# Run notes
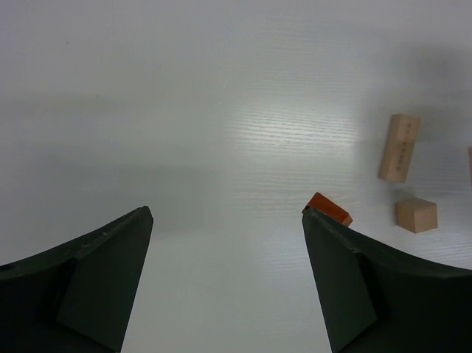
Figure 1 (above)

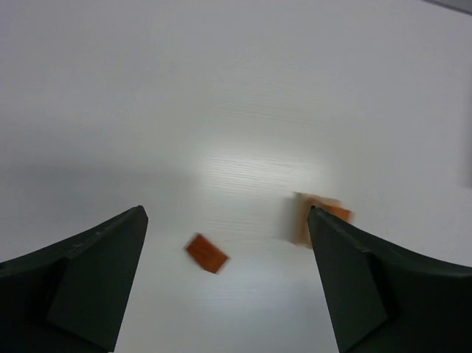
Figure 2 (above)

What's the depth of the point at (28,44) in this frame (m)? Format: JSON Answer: {"estimate_m": 0.335}
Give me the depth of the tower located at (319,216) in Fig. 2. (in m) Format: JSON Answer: {"estimate_m": 0.129}
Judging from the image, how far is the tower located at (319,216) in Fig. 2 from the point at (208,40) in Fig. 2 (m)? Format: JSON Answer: {"estimate_m": 0.336}
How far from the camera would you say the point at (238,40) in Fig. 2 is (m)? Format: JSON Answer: {"estimate_m": 0.396}
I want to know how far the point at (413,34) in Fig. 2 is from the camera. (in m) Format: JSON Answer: {"estimate_m": 0.467}
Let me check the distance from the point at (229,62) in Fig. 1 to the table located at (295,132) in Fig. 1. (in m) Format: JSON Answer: {"estimate_m": 0.099}
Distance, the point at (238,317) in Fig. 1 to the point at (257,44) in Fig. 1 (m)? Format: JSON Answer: {"estimate_m": 0.302}
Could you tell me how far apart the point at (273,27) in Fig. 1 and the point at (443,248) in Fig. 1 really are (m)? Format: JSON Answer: {"estimate_m": 0.341}
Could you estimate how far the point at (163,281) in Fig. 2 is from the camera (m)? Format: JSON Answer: {"estimate_m": 0.381}
